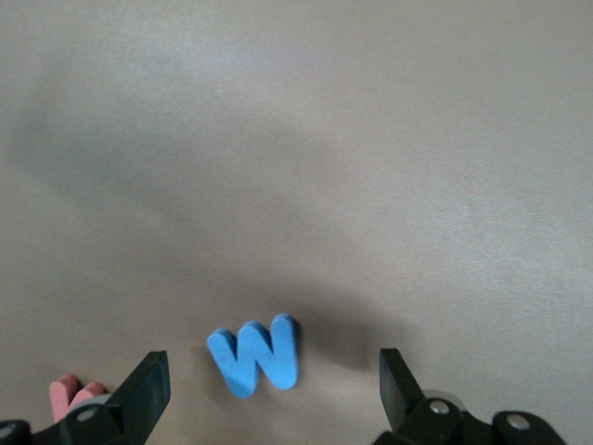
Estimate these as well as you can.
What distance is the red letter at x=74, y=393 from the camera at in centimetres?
16.9 centimetres

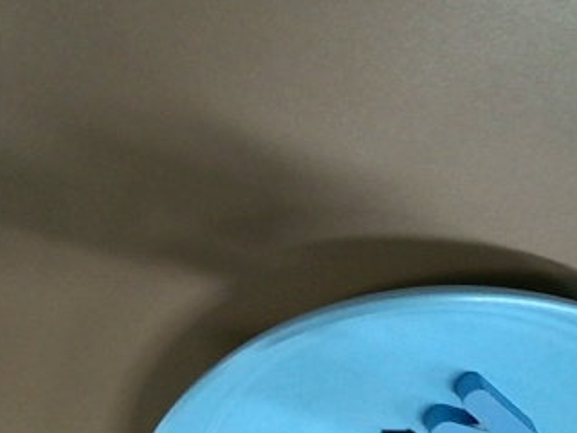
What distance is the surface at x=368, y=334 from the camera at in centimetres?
20.8 centimetres

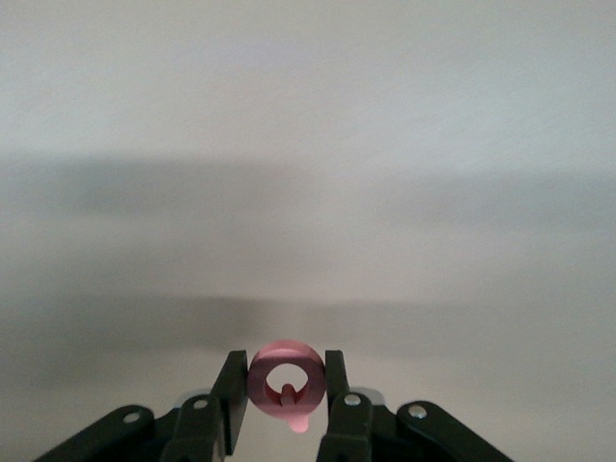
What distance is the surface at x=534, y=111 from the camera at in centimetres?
20.6 centimetres

